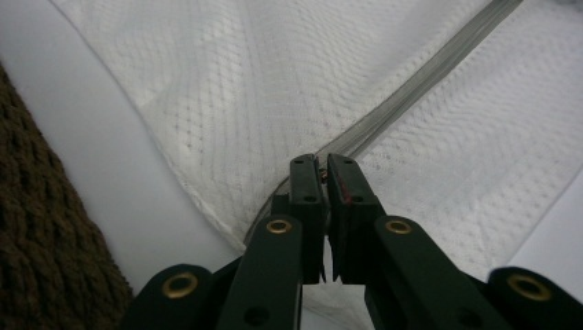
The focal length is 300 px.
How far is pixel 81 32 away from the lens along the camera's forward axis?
0.688 feet

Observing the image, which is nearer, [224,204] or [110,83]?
[224,204]

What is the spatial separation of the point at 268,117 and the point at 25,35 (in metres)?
0.191

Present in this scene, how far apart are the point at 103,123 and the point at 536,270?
235mm

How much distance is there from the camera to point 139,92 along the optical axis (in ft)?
0.602

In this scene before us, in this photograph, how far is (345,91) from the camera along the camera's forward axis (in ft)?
0.577

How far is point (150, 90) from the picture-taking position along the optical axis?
185 millimetres

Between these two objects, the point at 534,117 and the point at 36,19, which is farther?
the point at 36,19

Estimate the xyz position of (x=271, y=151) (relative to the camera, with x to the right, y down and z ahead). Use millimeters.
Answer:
(-11, -7, 162)

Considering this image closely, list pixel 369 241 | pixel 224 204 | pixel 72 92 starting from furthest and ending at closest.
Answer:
pixel 72 92
pixel 224 204
pixel 369 241

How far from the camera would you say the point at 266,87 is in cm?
17.9

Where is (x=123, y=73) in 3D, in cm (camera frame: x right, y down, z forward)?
(-10.9, -5.9, 19.1)

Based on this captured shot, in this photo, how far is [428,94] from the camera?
0.574ft

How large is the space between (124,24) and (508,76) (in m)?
0.257

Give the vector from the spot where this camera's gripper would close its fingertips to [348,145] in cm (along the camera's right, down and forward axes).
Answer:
(2.1, -1.3, 5.2)

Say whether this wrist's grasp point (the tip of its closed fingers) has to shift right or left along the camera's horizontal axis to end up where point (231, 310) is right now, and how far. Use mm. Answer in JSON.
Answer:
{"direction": "left", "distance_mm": 20}

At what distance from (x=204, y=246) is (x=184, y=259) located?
0.010m

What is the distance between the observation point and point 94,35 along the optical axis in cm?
20.8

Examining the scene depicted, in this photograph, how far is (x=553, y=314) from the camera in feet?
0.159

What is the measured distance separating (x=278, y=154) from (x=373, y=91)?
6.7 centimetres

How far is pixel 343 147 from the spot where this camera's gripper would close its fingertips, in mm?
56

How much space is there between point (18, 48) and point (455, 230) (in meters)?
0.295

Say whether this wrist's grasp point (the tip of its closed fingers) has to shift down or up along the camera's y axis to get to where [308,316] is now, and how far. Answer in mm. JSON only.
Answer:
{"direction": "down", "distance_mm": 54}

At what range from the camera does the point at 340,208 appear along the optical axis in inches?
3.16

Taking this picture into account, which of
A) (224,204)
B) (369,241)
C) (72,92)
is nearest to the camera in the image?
(369,241)

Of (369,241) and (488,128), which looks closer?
(369,241)

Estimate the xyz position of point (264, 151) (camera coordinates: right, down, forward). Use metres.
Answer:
(-0.015, -0.007, 0.163)
